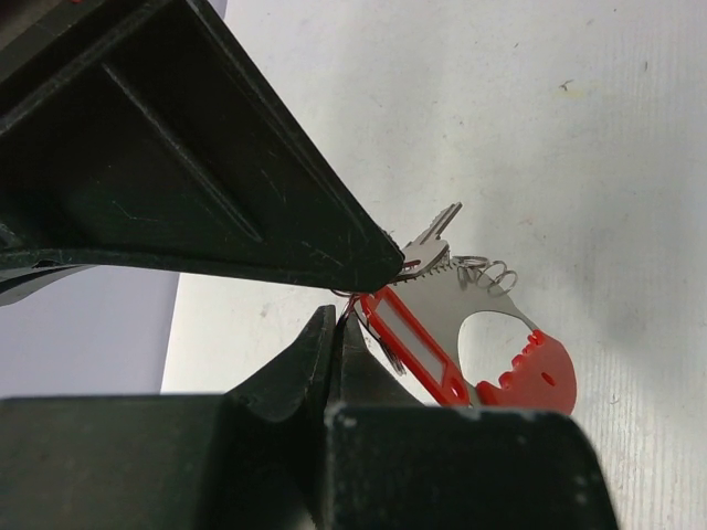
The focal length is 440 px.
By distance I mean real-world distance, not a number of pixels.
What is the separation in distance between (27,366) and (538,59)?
706 millimetres

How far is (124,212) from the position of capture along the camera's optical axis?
0.334ft

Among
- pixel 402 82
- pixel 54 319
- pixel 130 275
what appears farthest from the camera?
pixel 130 275

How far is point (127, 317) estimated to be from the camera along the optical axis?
0.682 metres

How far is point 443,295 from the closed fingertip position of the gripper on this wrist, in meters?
0.042

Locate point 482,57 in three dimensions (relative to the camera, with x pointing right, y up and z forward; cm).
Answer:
(11.1, 18.0, 36.7)

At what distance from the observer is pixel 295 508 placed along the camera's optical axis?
0.227ft

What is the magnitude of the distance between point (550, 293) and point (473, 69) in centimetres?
20.5

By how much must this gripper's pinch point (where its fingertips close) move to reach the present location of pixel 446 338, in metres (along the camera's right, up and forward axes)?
(0.040, -0.008, 0.010)

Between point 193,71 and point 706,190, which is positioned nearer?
point 193,71

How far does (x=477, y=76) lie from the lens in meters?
0.366

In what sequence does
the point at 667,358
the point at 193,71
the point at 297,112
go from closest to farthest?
the point at 193,71 < the point at 667,358 < the point at 297,112

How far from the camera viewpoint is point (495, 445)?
0.105 feet

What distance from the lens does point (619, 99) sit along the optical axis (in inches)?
11.22

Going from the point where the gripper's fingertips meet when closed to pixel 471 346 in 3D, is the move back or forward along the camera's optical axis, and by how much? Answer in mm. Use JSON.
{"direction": "forward", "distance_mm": 183}

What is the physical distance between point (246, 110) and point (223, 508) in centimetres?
8.8

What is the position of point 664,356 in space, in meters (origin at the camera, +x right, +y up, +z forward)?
(0.180, -0.050, 0.247)

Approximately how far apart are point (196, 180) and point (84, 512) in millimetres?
86

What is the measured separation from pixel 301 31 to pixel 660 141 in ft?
1.538

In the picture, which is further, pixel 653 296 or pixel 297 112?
pixel 297 112

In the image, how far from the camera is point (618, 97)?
0.286 metres

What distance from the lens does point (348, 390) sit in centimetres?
8.1

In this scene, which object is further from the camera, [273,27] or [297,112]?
[273,27]

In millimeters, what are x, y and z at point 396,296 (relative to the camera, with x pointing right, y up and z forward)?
(15, -9, 149)

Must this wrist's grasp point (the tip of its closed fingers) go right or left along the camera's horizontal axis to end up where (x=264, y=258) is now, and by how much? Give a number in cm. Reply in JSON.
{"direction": "left", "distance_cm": 1.8}

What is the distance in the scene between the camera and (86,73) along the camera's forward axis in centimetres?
9.0

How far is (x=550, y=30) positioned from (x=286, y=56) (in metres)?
0.373
